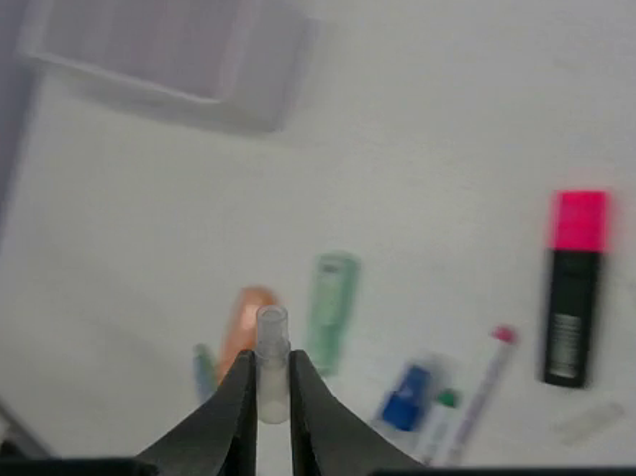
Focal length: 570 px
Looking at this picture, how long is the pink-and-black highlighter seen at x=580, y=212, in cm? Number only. 11
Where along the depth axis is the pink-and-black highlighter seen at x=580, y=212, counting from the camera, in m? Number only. 0.33
